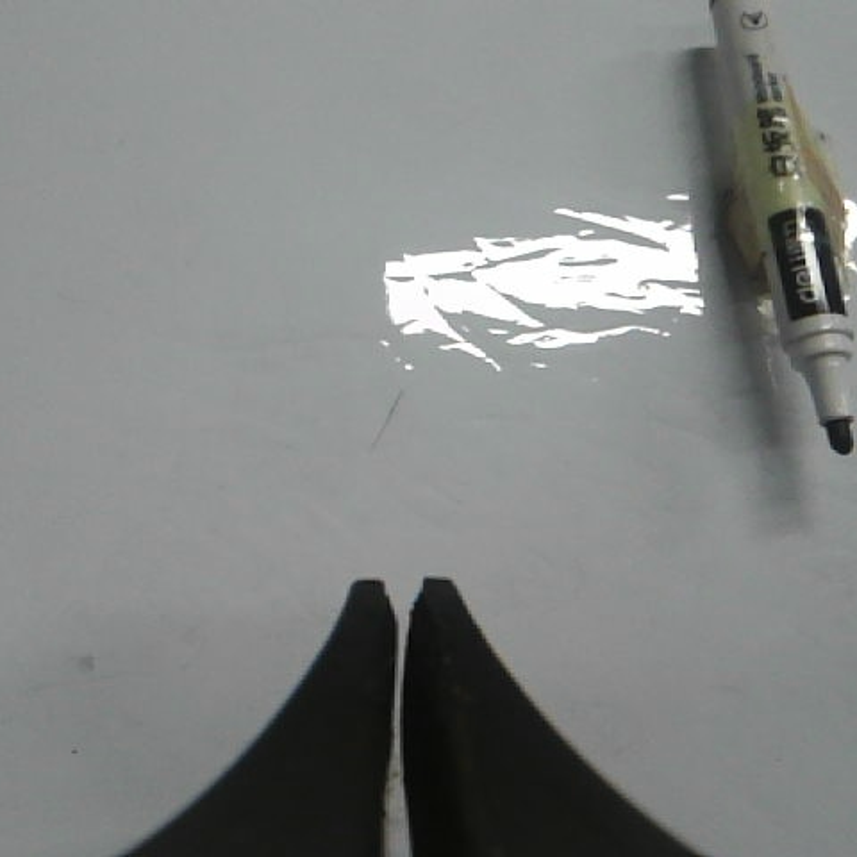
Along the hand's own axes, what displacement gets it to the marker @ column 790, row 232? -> Right 9.4 cm, then up 3.3 cm, then forward 11.2 cm.
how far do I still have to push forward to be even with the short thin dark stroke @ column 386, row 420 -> About 10.3 cm.
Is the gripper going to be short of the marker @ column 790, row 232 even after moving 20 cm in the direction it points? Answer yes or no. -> No.
